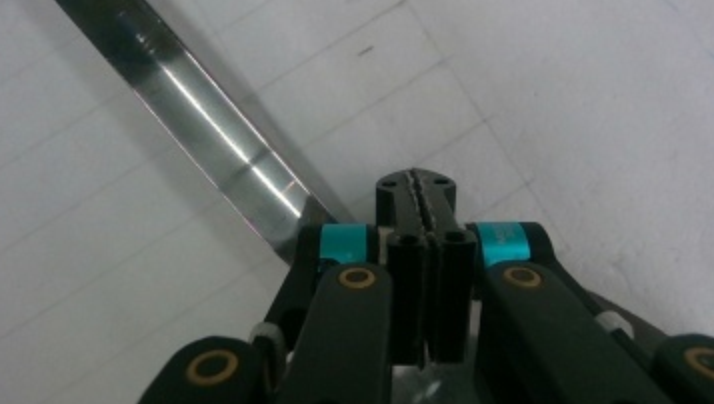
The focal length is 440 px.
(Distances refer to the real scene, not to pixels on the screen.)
**Question:** How far is pixel column 637, row 201 from pixel column 1, row 3?
**Answer:** It's about 17.9cm.

**Question:** depth from camera for pixel column 621, row 103
**Answer:** It's 11.3cm away.

**Question:** Pixel column 1, row 3 further away than pixel column 499, row 379? Write 1 for yes and 0 for no.
**Answer:** 1

**Question:** distance pixel column 69, row 91 and pixel column 499, row 379
**Answer:** It's about 12.5cm.

**Question:** Estimate the camera's range to pixel column 637, row 201.
**Answer:** Pixel column 637, row 201 sits about 11.2cm away.

**Question:** Can you tell how far pixel column 69, row 91 is from the camera?
**Answer:** 11.7cm.

**Question:** What's the distance to pixel column 385, row 113 from the camera position?
**Answer:** About 11.4cm.

